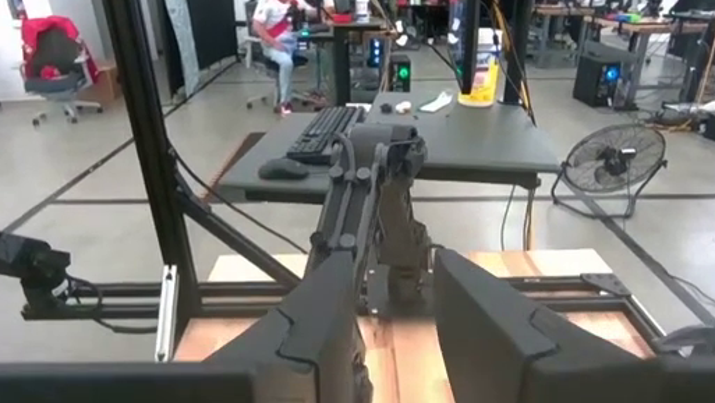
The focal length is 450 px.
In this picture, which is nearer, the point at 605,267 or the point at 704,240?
the point at 605,267

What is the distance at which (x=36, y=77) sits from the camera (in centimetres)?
522.5

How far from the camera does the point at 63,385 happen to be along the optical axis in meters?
0.034

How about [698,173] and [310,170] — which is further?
[698,173]

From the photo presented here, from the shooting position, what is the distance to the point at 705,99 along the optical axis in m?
4.713

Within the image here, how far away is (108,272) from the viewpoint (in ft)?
8.097

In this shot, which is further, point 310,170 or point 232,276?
point 310,170

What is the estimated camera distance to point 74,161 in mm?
3983

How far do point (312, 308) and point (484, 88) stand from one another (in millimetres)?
1394

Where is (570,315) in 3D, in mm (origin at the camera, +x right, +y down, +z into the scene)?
(357, 191, 759)

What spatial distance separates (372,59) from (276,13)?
43.77 inches

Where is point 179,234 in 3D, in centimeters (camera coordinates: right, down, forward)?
(-27.6, 5.2, 69.3)

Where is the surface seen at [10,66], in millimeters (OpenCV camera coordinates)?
(-4167, -1624, 5274)

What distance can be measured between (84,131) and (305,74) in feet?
8.236

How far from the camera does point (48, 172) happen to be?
12.345 ft

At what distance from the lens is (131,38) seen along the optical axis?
0.555m

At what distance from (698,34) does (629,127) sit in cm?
269.2

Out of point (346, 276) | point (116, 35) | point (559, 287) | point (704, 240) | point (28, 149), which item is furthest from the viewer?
point (28, 149)

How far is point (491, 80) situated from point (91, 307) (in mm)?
1178

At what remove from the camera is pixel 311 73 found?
17.704 ft

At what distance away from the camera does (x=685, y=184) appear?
3.326 metres

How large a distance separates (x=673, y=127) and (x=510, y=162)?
459.4 cm

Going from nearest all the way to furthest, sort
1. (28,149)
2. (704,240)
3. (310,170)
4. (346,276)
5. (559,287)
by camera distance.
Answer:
1. (346,276)
2. (559,287)
3. (310,170)
4. (704,240)
5. (28,149)
